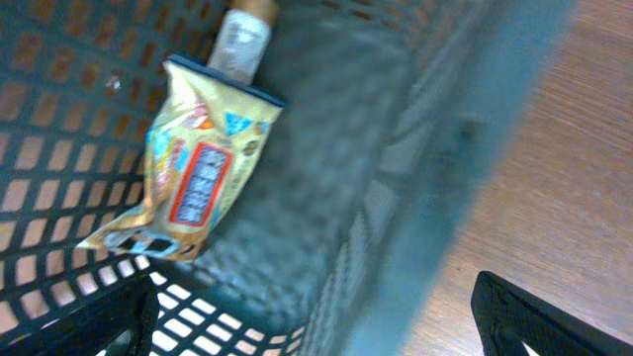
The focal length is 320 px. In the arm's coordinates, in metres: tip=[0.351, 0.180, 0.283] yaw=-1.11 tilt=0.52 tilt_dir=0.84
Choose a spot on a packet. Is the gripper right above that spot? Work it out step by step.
Packet: at (208, 134)
Where the gripper would land: (368, 214)
Offset right in the picture: about -0.145 m
Offset up in the picture: about 0.080 m
Picture right, in the arm's axes = (cos(yaw), sin(yaw)) = (cos(-1.11), sin(-1.11)) = (0.445, -0.896)
Picture up, in the arm's axes = (-sin(yaw), cos(yaw)) = (0.896, 0.445)
Move = offset right * picture right + offset up * picture up = -0.145 * (0.445, -0.896) + 0.080 * (0.896, 0.445) = (0.007, 0.166) m
Goal = tip + move = (0.351, 0.180) + (0.007, 0.166) = (0.358, 0.346) m
Length of the move = sqrt(0.007^2 + 0.166^2) = 0.166 m
Lined up (within 0.02 m)? 0.166 >= 0.02, so no
